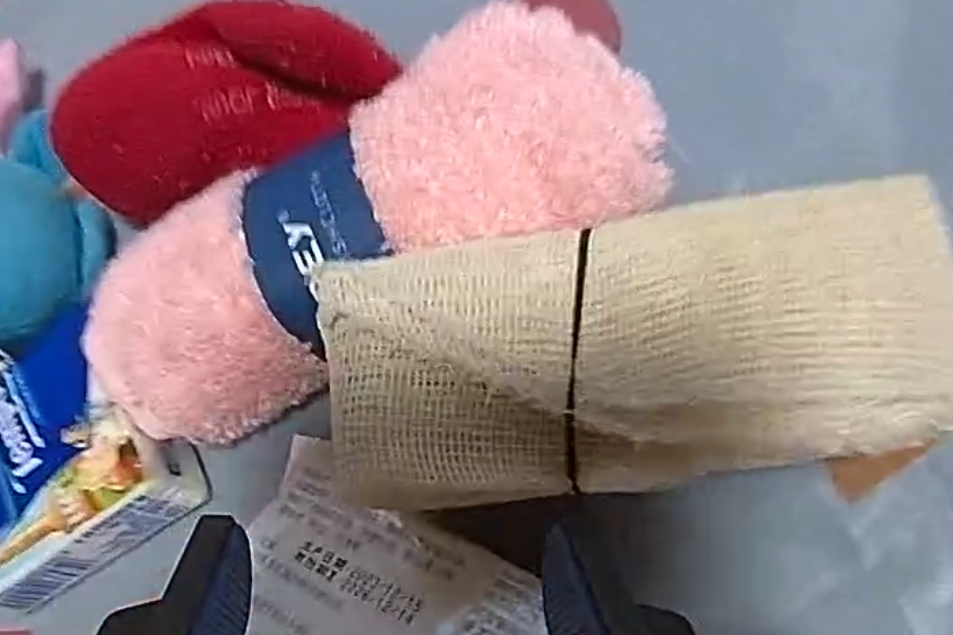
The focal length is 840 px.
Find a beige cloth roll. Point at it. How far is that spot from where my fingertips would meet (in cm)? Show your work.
Where the fingertips would meet: at (401, 543), depth: about 12.9 cm
Beige cloth roll: at (653, 364), depth: about 11.6 cm
Ahead = object depth - fingertip depth = 11.6 - 12.9 = -1.3 cm
Right of the fingertips: about 3.6 cm
Down from the fingertips: about -2.9 cm
Total distance = sqrt(ahead^2 + right^2 + down^2) = sqrt((-1.3)^2 + 3.6^2 + (-2.9)^2) = 4.8 cm
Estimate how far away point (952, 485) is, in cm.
12.6
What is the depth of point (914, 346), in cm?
10.2
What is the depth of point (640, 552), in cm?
14.8
